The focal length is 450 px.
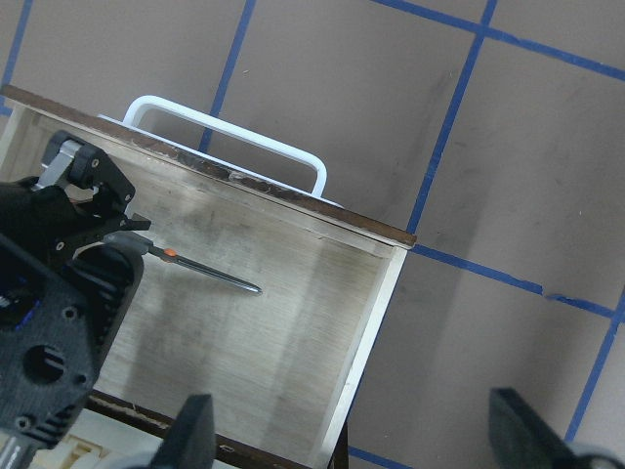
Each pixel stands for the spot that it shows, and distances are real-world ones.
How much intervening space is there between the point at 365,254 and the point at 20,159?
0.28 m

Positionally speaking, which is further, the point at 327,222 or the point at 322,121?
the point at 322,121

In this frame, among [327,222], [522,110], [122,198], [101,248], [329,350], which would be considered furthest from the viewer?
[522,110]

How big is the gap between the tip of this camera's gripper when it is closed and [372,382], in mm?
358

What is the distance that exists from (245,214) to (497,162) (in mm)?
275

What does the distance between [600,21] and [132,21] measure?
498mm

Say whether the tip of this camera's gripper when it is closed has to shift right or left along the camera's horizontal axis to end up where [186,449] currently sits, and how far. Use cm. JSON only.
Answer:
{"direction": "left", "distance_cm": 4.4}

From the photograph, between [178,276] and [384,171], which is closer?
[178,276]

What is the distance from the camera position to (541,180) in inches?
18.74

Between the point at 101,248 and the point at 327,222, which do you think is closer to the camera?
the point at 101,248

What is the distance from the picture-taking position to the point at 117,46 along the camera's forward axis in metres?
0.50

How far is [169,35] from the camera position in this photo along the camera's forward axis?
493 millimetres

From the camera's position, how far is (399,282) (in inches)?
19.32

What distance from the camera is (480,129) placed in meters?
0.48

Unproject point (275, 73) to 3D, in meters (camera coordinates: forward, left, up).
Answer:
(0.488, 0.046, 0.171)

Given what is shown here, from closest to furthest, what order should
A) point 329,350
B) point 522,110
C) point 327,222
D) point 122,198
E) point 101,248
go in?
point 101,248 < point 122,198 < point 327,222 < point 329,350 < point 522,110

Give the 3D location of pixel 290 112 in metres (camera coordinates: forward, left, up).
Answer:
(0.489, 0.030, 0.129)

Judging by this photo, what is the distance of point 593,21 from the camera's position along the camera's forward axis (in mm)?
465

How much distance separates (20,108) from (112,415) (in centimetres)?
23.5

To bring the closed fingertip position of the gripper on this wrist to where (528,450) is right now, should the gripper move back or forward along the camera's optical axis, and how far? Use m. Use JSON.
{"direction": "back", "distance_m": 0.042}

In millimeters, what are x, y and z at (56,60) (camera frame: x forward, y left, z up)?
(501, 292, 191)

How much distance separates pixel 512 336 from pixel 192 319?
0.33 meters

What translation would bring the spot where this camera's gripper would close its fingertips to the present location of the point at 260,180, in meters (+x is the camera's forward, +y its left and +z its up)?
(0.164, 0.052, 0.097)

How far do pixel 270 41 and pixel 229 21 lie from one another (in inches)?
1.92

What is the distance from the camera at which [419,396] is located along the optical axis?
1.625 ft

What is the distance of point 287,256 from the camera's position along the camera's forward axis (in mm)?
383

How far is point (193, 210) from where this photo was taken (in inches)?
15.20
